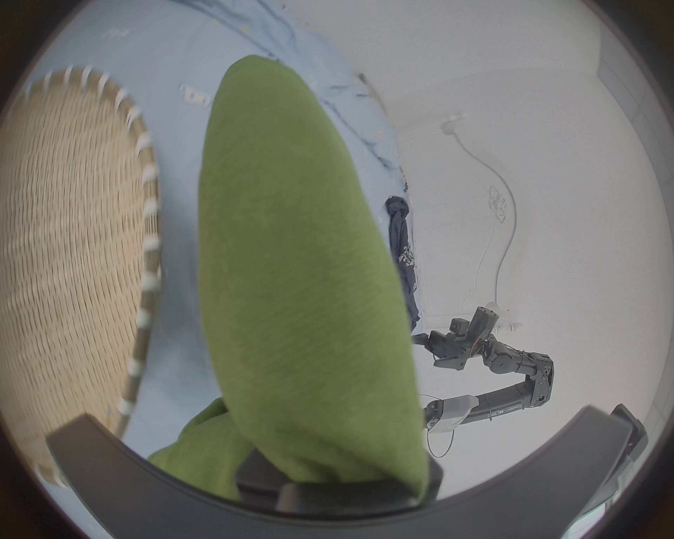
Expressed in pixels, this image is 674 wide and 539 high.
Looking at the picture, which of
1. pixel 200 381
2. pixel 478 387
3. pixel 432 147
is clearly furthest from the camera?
pixel 432 147

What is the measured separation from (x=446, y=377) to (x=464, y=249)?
778 mm

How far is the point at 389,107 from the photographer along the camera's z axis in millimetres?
1239

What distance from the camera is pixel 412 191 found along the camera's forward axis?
3.610 ft

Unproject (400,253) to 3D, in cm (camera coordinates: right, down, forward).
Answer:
(25.2, -6.6, 69.4)

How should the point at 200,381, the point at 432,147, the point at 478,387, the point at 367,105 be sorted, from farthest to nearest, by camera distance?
the point at 432,147 → the point at 478,387 → the point at 367,105 → the point at 200,381

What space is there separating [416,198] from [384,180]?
465 mm

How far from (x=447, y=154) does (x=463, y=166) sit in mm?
138

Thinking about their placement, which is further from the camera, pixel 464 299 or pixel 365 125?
pixel 464 299

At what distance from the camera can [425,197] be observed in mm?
1049

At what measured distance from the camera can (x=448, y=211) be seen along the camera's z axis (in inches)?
37.91

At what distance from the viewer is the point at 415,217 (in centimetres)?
109.2

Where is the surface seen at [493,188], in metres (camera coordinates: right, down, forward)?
(0.918, -0.477, 0.798)

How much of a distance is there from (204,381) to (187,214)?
172 mm

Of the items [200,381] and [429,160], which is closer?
[200,381]

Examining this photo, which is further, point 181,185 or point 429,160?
point 429,160

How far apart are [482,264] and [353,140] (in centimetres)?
92.1

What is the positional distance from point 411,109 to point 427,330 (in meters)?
1.69

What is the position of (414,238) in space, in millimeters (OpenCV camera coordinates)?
(496, -199, 1091)

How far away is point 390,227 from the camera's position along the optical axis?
703mm

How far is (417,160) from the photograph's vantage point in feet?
3.51

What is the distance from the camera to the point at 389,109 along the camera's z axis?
124.1 centimetres

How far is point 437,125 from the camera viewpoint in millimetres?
971
